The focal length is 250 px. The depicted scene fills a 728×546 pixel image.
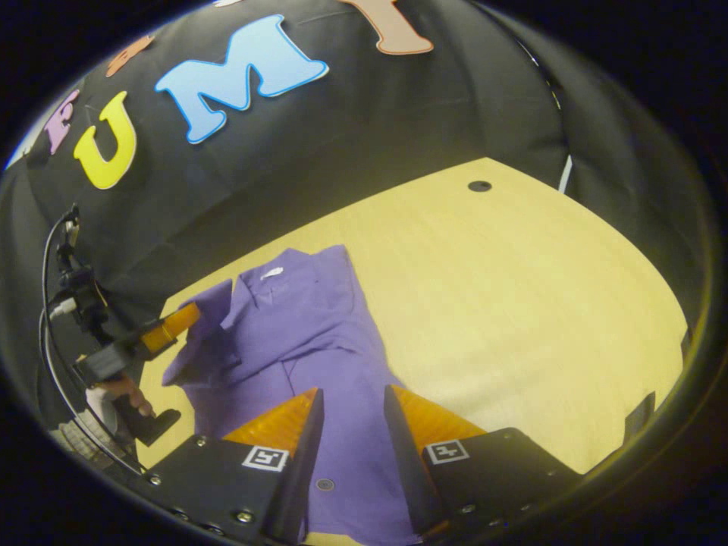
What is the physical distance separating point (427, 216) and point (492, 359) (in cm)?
32.8

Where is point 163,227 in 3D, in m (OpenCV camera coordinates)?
(-0.572, -0.157, 0.513)

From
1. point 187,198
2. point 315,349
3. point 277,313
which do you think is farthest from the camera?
point 187,198

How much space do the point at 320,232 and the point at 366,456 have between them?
0.507 m

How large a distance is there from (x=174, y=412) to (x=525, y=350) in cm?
52.0

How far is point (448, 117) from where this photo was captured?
458 mm

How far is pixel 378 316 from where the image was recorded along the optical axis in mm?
334

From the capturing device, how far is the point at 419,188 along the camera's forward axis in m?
0.550

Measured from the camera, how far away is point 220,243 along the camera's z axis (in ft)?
1.949

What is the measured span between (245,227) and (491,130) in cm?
73.6

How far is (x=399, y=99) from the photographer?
1.357 ft

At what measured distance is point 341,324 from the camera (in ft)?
1.058

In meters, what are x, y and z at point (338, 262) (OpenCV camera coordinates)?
(-0.043, -0.021, 0.411)

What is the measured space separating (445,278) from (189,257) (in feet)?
2.306

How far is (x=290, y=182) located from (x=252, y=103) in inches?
9.62

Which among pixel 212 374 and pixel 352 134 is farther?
pixel 352 134

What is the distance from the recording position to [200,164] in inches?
16.87

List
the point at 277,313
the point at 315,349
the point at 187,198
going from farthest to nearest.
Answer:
the point at 187,198 → the point at 277,313 → the point at 315,349

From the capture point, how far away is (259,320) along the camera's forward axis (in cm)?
39.3

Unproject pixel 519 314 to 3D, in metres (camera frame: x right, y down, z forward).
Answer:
(0.195, 0.056, 0.255)

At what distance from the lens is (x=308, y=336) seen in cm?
32.1

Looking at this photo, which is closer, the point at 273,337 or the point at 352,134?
the point at 273,337

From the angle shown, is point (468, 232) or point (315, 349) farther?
point (468, 232)
